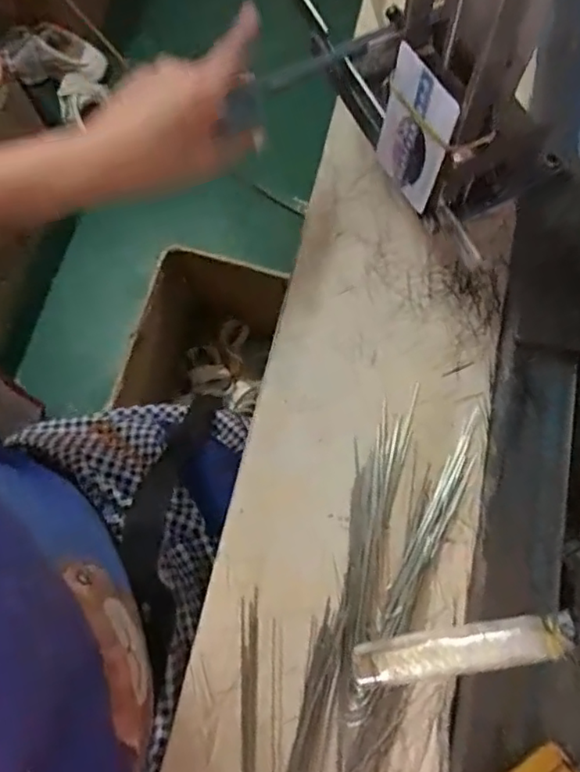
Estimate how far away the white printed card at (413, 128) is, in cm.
34.5
